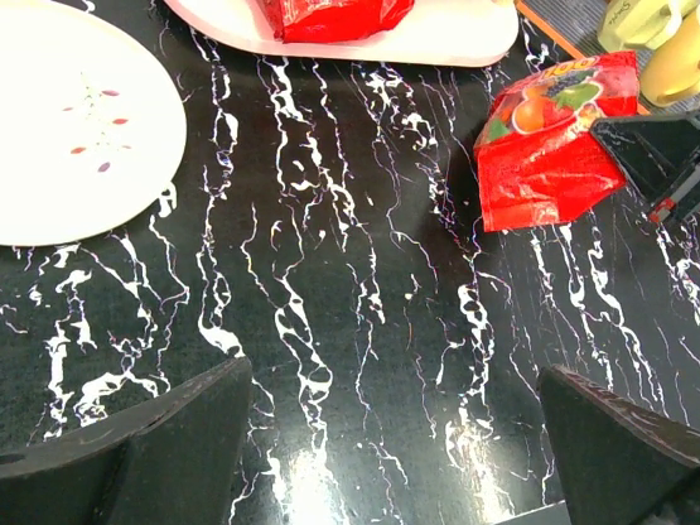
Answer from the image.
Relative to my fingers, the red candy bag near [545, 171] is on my right.
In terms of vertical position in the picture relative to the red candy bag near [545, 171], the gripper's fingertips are further down.
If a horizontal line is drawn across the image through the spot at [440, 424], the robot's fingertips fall above it.
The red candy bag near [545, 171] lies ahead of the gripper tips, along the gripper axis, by 0.260 m.
